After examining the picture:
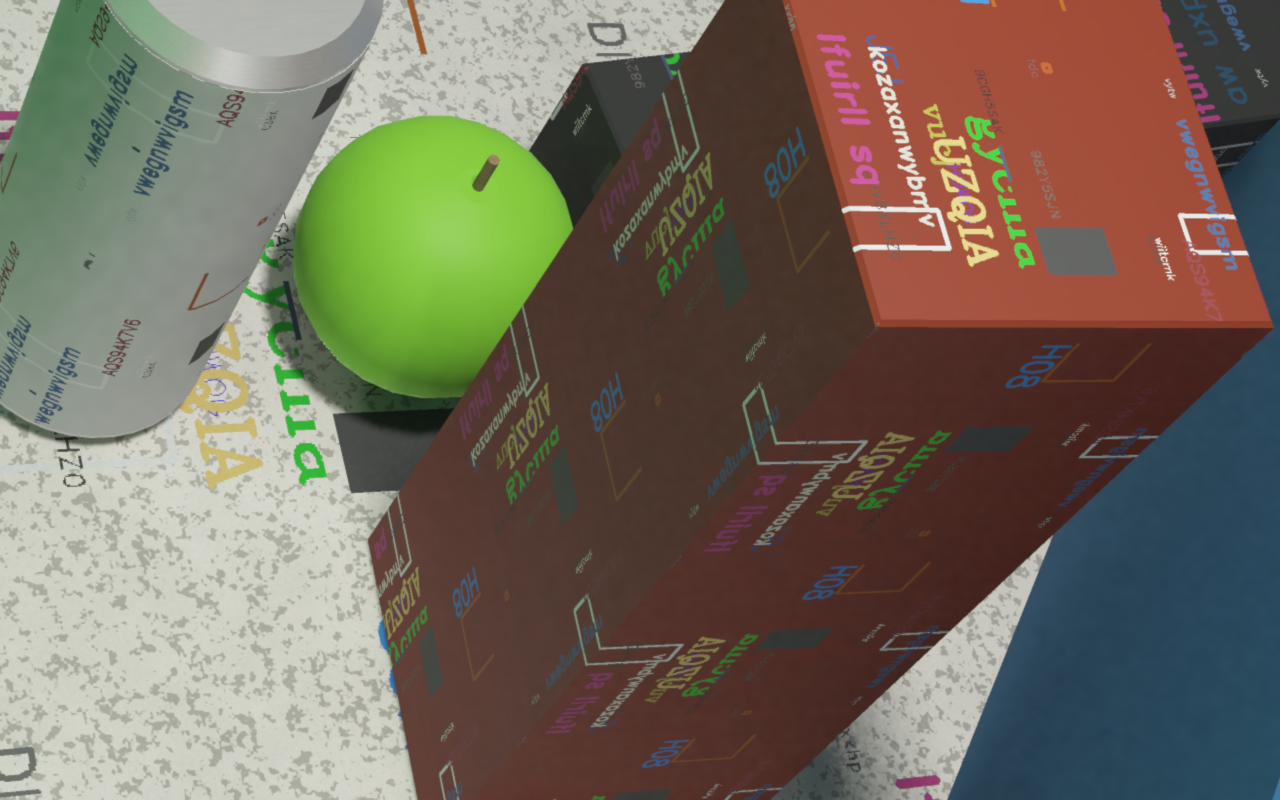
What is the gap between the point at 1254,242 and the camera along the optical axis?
0.677m

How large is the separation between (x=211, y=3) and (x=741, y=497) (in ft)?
0.418

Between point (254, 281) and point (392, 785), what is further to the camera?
point (254, 281)

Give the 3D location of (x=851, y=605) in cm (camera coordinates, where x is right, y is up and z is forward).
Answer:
(3.7, -3.6, 52.7)

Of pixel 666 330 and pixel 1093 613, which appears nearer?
pixel 666 330

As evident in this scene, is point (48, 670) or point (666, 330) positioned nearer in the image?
point (666, 330)

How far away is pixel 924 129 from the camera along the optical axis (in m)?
0.453

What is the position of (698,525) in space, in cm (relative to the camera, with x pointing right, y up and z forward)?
(0.9, -2.0, 48.4)

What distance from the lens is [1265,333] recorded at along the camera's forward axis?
46.2cm

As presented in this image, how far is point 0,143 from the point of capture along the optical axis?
0.641 metres

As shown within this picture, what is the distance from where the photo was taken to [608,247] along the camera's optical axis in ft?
1.688

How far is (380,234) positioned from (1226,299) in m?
0.207

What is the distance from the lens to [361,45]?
1.712 ft

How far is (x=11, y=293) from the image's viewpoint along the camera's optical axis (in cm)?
57.9

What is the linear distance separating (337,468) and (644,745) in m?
0.105

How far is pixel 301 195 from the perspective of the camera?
2.179 feet

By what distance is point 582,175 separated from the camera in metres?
0.660

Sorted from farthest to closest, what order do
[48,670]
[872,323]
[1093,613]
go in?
[1093,613] → [48,670] → [872,323]

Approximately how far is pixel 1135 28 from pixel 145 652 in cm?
23.9

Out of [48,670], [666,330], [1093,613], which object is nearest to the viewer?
[666,330]

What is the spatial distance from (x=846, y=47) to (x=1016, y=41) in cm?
3.1

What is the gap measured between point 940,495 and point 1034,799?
0.388ft

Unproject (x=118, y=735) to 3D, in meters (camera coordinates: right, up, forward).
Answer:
(-0.102, -0.066, 0.584)
